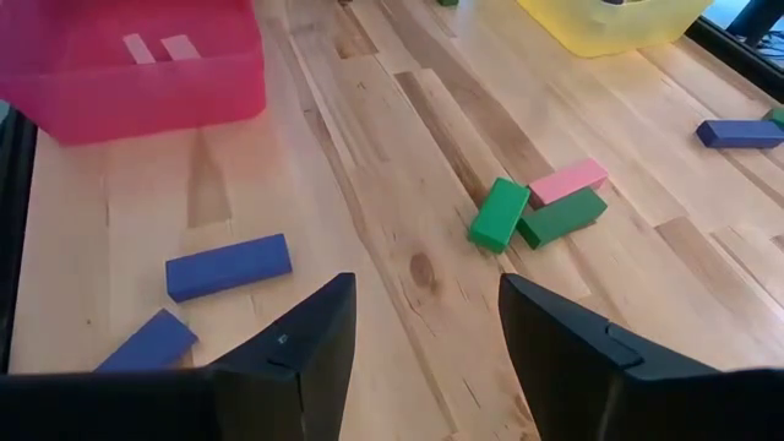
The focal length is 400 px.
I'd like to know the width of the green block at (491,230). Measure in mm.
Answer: 28 millimetres.
